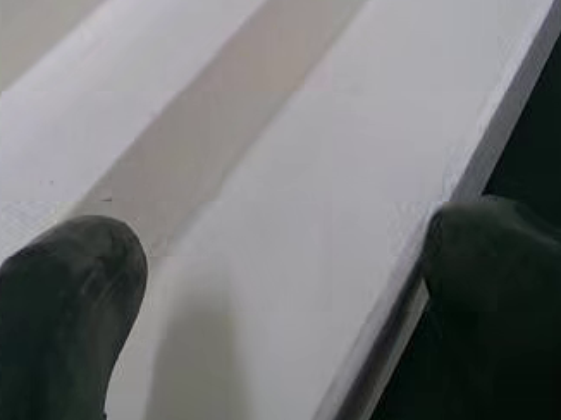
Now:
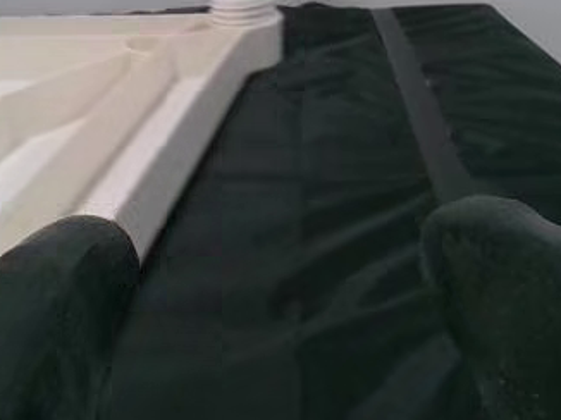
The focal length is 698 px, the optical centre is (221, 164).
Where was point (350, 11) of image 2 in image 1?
out of view
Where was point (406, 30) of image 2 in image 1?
out of view
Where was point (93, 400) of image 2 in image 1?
on the gripper
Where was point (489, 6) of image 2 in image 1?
out of view
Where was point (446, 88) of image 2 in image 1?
out of view
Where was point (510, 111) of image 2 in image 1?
out of view
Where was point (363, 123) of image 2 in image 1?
out of view
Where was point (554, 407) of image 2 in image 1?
on the gripper
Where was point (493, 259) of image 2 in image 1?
on the gripper
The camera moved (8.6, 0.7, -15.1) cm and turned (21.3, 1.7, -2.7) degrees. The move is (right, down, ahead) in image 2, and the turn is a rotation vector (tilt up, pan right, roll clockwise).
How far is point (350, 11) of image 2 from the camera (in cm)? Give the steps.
Same point in image 1: out of view, so can't triangulate
Estimated depth: about 55.0 cm
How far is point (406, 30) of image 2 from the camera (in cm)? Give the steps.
Same point in image 1: out of view, so can't triangulate
Estimated depth: about 52.1 cm
